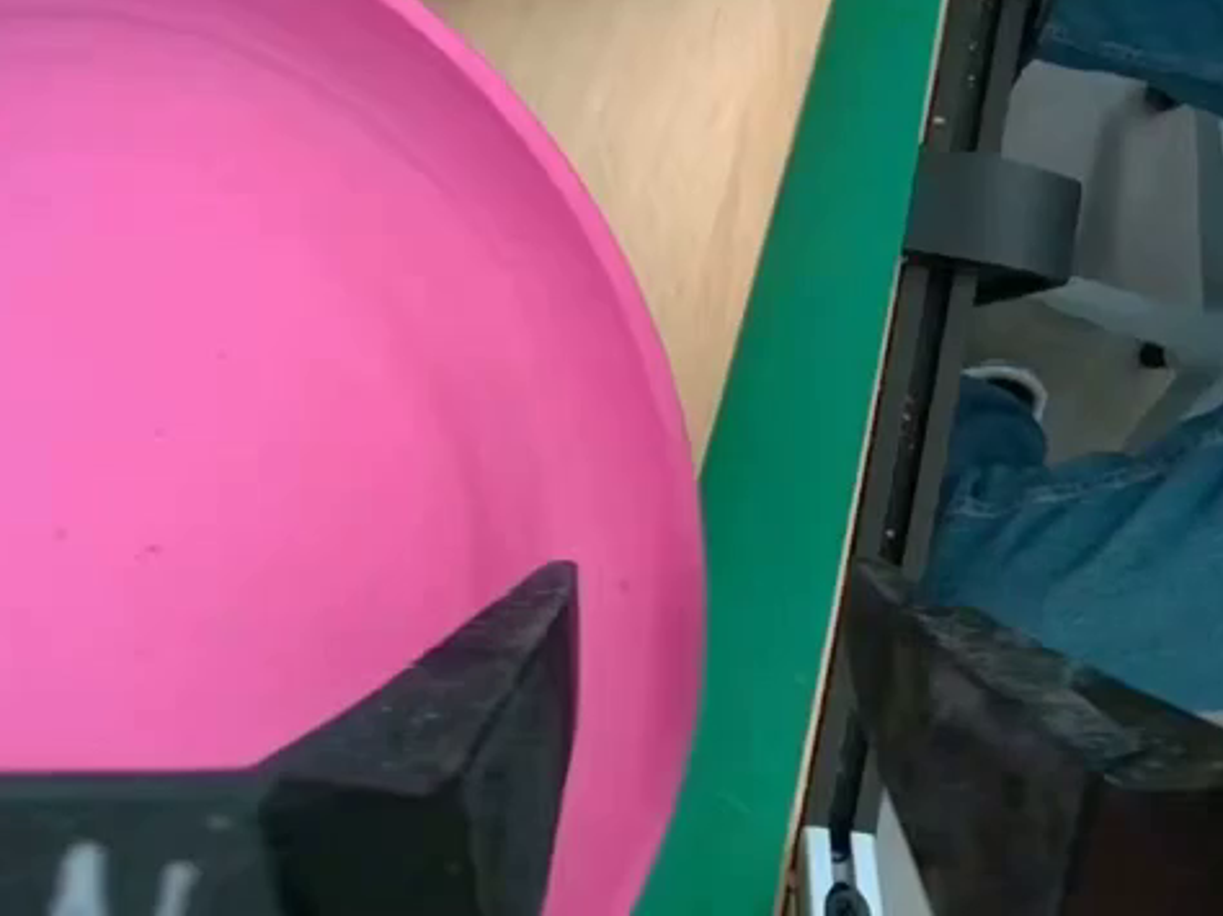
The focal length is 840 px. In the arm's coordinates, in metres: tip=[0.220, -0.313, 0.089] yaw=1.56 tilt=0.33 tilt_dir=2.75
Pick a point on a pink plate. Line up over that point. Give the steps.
Pink plate: at (236, 375)
Spot straight below the gripper: (707, 599)
Error right in the image ≈ -0.072 m
Error up in the image ≈ 0.032 m
Image right, in the arm's axes = (cos(yaw), sin(yaw)) = (cos(1.56), sin(1.56)) = (0.011, 1.000)
Image up, in the arm's axes = (-sin(yaw), cos(yaw)) = (-1.000, 0.011)
Move = error right * image right + error up * image up = -0.072 * (0.011, 1.000) + 0.032 * (-1.000, 0.011) = (-0.033, -0.072) m
New position = tip + move = (0.220, -0.313) + (-0.033, -0.072) = (0.187, -0.385) m
Distance to move = sqrt((-0.033)^2 + (-0.072)^2) = 0.079 m
Lined up before moving (within 0.02 m)? 0.079 >= 0.02, so no
